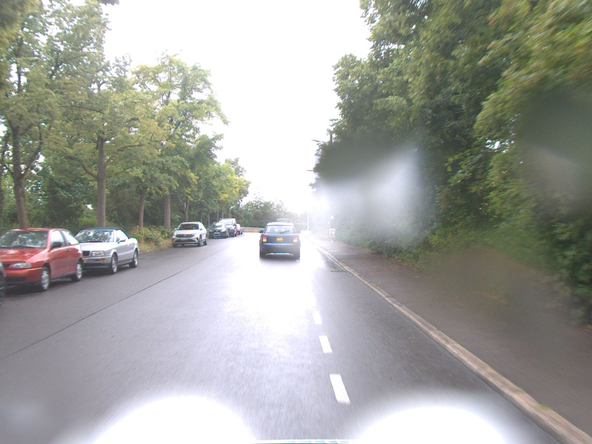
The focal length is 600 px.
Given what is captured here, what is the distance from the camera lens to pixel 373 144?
17503mm

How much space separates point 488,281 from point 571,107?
259 inches

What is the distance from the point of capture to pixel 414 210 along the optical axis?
54.7 ft

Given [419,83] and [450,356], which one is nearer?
[450,356]

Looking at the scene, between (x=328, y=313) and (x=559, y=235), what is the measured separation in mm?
3865

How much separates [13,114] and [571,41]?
58.1 feet

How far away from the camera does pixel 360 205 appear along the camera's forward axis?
25742 mm

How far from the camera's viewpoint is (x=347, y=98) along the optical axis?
17666 mm

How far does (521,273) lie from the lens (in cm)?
958

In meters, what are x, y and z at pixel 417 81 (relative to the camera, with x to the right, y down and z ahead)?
(2.09, -2.30, 10.24)

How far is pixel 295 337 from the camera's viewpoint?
317 inches

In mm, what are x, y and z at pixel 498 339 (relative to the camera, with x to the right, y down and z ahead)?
(2538, 1405, 7503)

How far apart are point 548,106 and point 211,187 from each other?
5269 centimetres

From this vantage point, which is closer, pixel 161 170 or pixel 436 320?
pixel 436 320

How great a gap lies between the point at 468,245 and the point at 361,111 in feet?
19.6

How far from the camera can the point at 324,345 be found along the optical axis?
7450 mm

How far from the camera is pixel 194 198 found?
52.0 m

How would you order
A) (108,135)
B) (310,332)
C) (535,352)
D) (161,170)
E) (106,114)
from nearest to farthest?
(535,352)
(310,332)
(106,114)
(108,135)
(161,170)

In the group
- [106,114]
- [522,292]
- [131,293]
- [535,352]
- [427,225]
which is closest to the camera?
[535,352]

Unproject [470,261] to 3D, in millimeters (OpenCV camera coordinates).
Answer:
(3808, 815, 13077)

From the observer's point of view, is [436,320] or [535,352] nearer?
[535,352]

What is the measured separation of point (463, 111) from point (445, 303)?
6.38 metres

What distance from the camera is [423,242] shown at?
16.3 m
